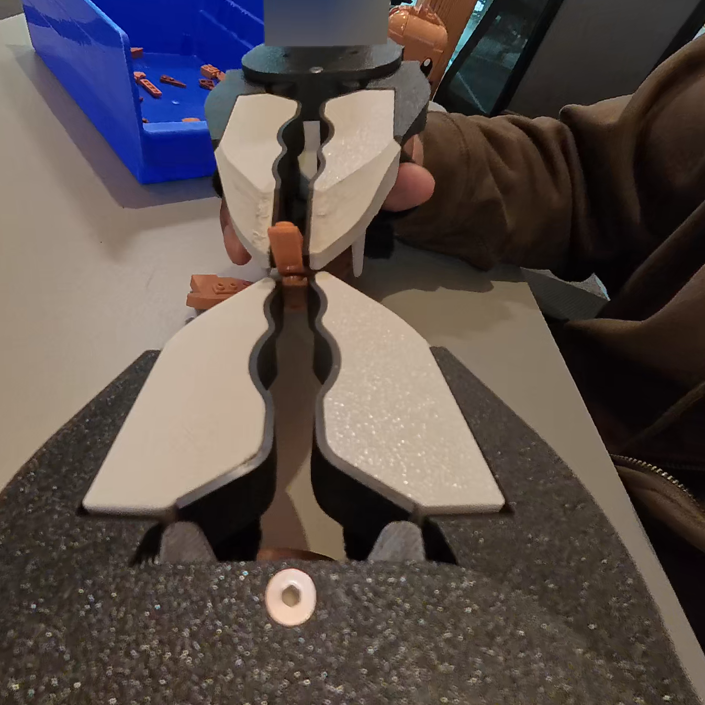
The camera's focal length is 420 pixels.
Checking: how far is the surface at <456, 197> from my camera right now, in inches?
12.4

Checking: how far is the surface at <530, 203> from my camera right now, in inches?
13.5

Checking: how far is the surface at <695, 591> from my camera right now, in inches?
9.5

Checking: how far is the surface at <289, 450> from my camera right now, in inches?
8.1

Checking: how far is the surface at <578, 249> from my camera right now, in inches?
14.8

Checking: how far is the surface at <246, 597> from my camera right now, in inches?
2.0

